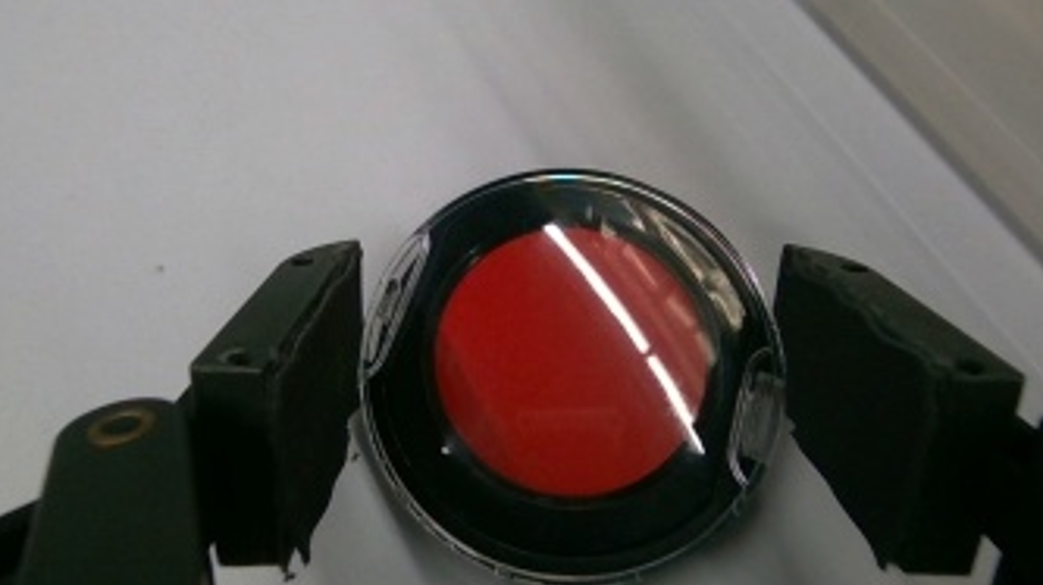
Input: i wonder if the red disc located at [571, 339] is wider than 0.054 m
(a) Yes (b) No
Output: b
